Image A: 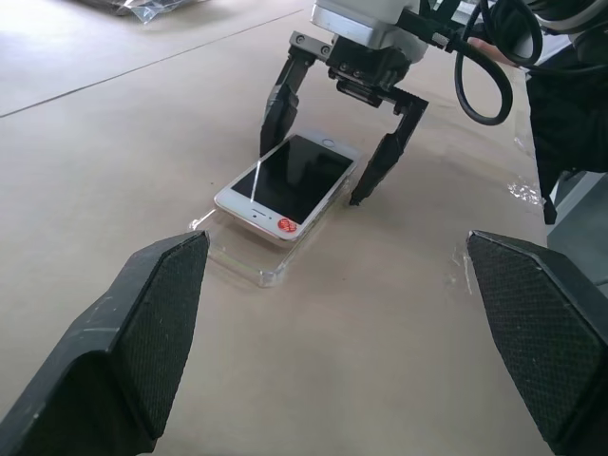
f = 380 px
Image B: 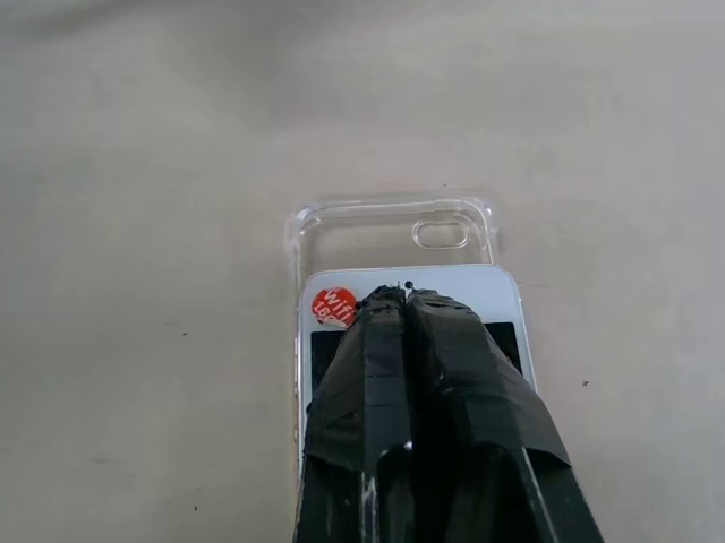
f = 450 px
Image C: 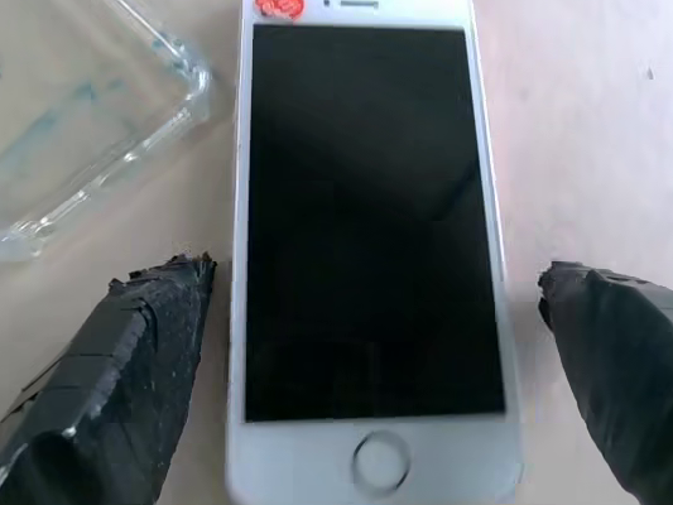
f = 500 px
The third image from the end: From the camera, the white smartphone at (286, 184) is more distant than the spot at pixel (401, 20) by 0.047 m.
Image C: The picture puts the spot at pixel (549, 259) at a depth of 0.110 m.
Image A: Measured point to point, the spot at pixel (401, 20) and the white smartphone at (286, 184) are 0.112 m apart.
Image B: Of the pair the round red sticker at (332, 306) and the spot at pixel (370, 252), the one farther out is the spot at pixel (370, 252).
